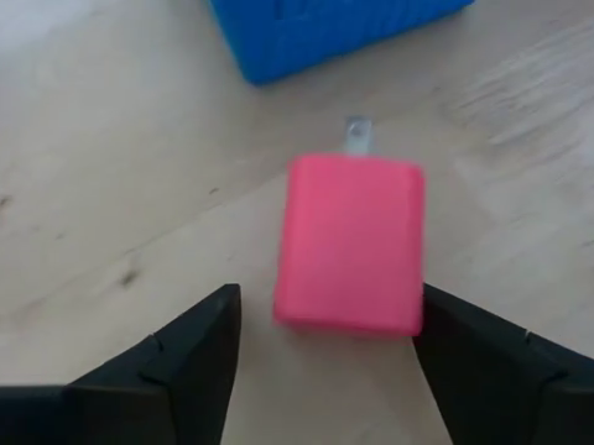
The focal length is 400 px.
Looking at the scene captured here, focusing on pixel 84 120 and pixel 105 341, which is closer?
pixel 105 341

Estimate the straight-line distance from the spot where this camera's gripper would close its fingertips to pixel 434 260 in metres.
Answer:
0.035

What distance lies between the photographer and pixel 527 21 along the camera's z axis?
14.5 cm

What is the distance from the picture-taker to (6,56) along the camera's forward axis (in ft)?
0.461

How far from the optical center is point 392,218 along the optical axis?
3.45 inches

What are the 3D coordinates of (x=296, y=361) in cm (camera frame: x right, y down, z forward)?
(0.0, 3.7, 10.7)

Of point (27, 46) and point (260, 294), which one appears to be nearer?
point (260, 294)

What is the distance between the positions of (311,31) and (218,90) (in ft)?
0.120

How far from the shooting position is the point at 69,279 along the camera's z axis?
11.4cm

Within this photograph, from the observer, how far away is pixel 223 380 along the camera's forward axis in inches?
3.34

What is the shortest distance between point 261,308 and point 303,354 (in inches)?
0.66

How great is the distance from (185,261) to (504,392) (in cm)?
8.5

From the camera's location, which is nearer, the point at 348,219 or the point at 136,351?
the point at 136,351

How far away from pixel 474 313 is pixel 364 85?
0.084 metres

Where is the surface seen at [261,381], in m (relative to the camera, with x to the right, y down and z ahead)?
(-0.009, 0.042, 0.105)

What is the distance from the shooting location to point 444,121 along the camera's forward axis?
13.1 centimetres

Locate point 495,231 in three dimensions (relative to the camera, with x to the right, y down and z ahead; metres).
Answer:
(0.058, 0.003, 0.119)

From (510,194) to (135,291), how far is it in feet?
0.377

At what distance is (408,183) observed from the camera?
0.090 m

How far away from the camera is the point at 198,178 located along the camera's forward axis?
0.408ft

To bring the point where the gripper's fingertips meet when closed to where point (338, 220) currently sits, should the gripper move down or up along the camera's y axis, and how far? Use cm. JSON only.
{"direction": "up", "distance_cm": 2.1}

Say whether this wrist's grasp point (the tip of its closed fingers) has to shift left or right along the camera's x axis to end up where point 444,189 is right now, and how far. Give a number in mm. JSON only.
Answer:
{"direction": "right", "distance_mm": 38}

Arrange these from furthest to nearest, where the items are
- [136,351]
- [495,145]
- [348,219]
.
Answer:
[495,145], [348,219], [136,351]

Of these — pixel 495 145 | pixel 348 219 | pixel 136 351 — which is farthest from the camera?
pixel 495 145

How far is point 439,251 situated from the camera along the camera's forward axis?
117 mm

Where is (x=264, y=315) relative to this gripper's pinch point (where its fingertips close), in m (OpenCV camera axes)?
(-0.016, 0.006, 0.001)
